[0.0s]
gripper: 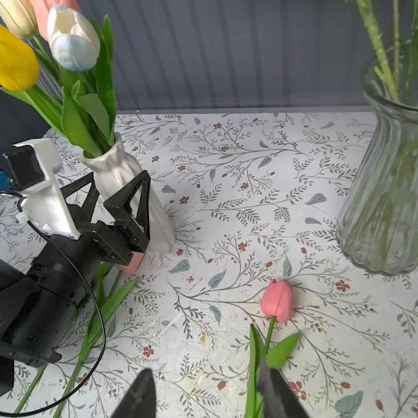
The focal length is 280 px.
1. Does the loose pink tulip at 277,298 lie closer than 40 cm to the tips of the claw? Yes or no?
Yes
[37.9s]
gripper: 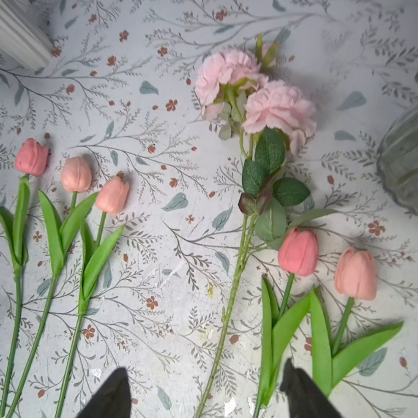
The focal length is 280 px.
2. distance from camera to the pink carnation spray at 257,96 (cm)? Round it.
~29 cm
